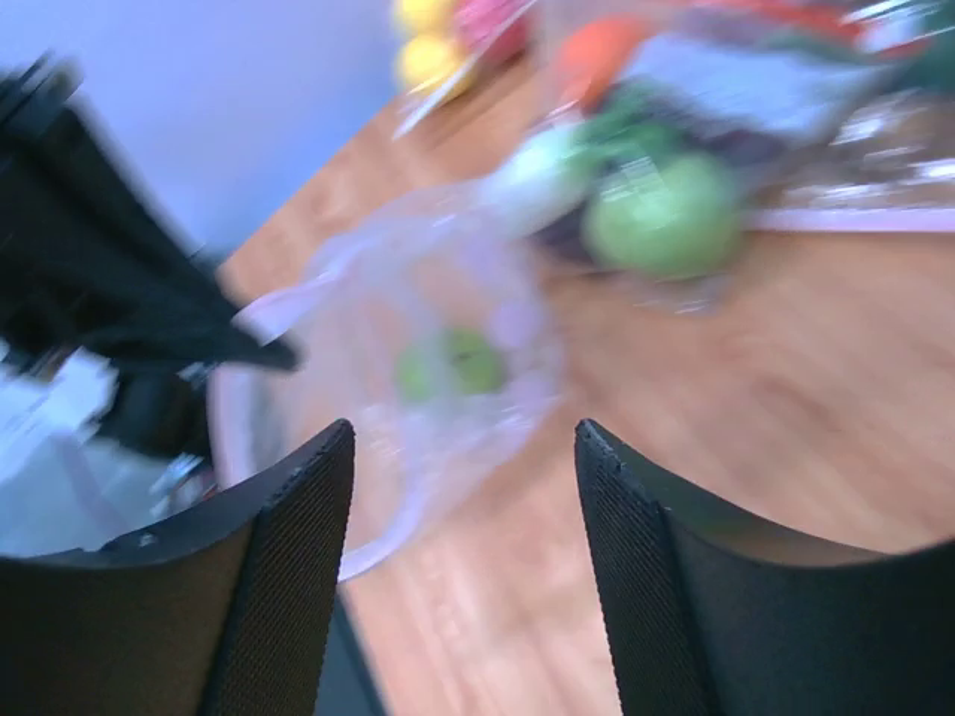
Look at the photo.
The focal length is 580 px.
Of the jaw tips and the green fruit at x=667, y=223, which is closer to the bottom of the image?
the jaw tips
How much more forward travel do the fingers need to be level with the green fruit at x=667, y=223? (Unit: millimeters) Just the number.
215
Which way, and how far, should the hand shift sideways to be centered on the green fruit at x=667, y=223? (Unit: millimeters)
right by 124
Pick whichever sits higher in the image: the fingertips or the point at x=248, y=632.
the fingertips
